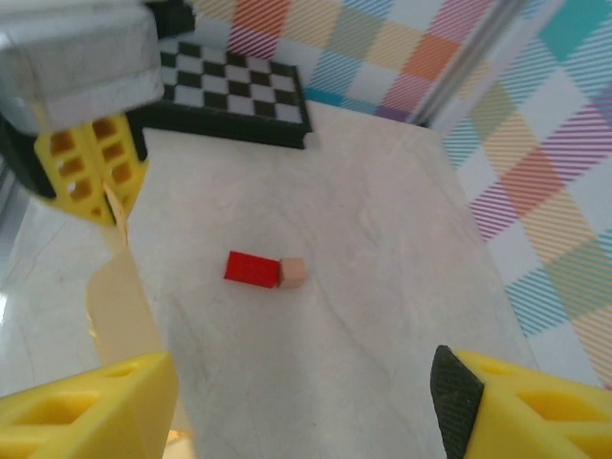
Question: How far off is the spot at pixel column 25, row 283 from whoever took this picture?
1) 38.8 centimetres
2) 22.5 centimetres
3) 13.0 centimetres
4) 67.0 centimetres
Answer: 1) 38.8 centimetres

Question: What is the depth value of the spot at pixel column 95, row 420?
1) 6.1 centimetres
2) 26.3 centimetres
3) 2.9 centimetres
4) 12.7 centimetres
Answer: 1) 6.1 centimetres

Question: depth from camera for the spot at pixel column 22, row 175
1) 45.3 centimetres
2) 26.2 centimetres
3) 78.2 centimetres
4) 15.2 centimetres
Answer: 4) 15.2 centimetres

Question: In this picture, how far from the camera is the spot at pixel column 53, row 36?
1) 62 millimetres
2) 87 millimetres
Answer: 2) 87 millimetres

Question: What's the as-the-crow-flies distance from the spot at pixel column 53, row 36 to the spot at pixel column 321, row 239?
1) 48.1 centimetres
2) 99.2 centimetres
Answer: 1) 48.1 centimetres

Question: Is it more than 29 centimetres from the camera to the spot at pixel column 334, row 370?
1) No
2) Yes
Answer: 2) Yes

